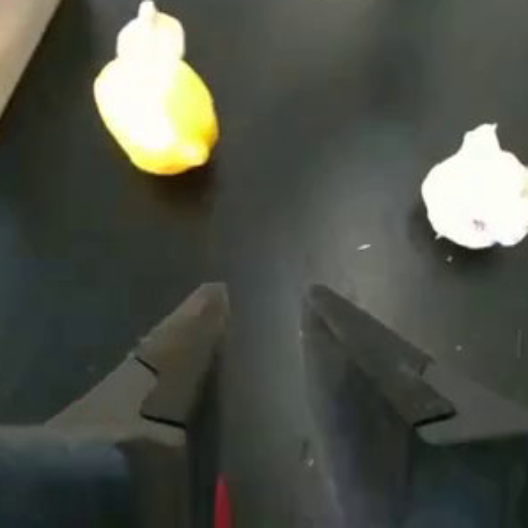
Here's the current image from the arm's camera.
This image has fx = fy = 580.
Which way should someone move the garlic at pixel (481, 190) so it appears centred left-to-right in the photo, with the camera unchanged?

left

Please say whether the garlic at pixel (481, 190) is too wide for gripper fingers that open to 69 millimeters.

nope

